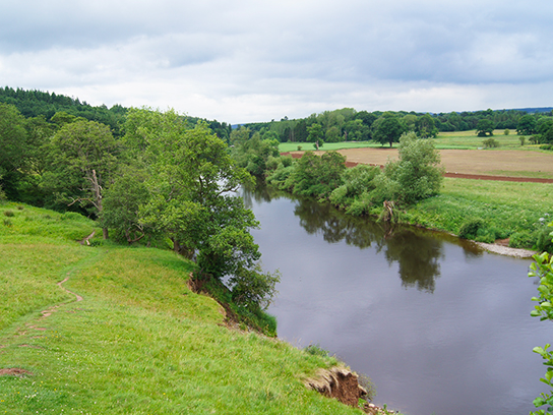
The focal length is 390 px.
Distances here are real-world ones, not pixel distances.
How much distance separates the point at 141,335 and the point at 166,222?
10470 millimetres

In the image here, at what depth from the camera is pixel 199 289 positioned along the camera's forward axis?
24.9 m

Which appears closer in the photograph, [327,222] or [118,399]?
[118,399]

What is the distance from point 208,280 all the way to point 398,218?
30.1m

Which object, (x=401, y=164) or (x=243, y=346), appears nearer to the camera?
(x=243, y=346)

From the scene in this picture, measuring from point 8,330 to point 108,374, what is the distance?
16.5 feet

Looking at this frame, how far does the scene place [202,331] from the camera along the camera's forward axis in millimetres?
16442

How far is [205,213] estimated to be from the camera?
25.5 m

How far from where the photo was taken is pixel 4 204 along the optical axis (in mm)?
38123

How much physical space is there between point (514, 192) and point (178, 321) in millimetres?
48883

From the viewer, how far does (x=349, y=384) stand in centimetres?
1578

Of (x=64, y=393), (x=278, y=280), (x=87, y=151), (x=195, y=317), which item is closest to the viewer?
(x=64, y=393)

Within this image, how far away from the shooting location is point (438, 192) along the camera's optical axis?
53.2m

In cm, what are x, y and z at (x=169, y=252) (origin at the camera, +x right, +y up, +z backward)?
(-835, -354, -3020)

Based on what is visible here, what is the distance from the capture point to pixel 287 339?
2302 cm

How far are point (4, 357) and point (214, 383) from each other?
6.00m

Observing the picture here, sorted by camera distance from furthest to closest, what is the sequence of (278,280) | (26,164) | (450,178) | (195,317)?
(450,178)
(26,164)
(278,280)
(195,317)

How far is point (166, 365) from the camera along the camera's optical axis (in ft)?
40.8

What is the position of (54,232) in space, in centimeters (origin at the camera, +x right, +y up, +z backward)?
(-1821, -206, -3187)

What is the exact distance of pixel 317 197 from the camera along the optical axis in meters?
68.0

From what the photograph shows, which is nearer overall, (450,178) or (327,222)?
(327,222)

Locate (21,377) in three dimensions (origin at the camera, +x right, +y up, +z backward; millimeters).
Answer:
(-6536, -4376, -9960)

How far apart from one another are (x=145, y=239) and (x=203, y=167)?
41.6 feet
